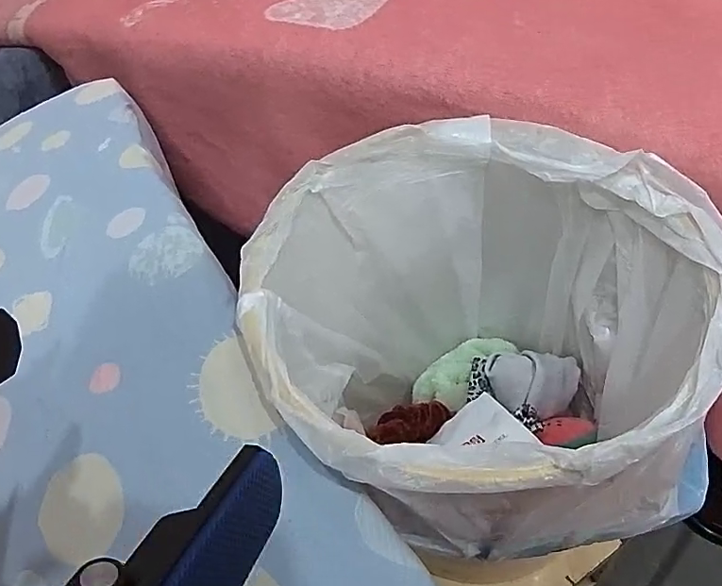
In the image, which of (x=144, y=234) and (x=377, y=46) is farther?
(x=377, y=46)

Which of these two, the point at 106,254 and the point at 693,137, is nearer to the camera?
the point at 693,137

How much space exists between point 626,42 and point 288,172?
0.30 m

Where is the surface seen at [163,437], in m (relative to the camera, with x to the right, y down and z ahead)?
(-0.094, 0.065, 0.256)

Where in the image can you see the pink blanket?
[515,61]

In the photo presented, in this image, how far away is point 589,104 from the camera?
33.4cm

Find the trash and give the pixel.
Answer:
(496, 401)

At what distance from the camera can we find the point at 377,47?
415 mm

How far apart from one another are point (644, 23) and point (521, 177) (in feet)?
0.67

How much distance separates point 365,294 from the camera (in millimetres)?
403

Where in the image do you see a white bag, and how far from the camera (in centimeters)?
(610,241), 34.0 centimeters

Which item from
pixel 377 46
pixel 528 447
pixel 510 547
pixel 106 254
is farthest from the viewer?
pixel 377 46

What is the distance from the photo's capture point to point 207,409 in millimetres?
264

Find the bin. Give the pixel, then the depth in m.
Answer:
[496, 316], 0.455 m

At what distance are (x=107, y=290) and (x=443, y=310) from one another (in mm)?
251

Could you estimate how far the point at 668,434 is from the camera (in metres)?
0.19

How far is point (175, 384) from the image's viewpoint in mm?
277

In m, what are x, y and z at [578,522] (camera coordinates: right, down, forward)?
(0.100, 0.113, 0.255)

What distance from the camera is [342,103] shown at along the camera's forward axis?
435 millimetres

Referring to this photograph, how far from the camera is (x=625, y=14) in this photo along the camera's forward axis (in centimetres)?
41.8

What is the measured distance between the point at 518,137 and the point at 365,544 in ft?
0.83
